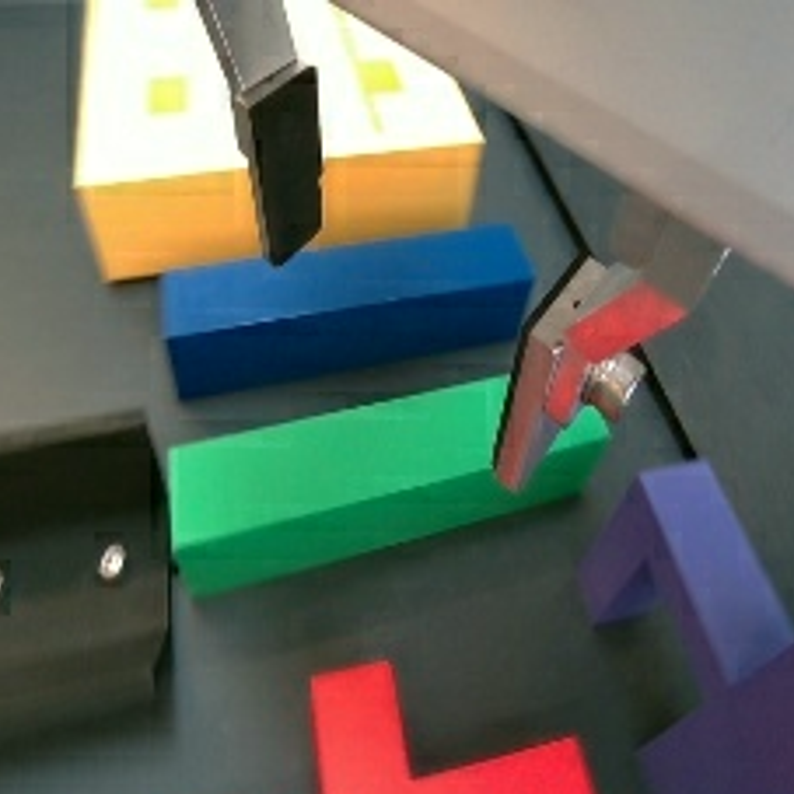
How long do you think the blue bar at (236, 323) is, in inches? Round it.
About 8 in.

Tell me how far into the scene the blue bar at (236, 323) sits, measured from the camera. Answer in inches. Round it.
The camera is 11 in from the blue bar at (236, 323).

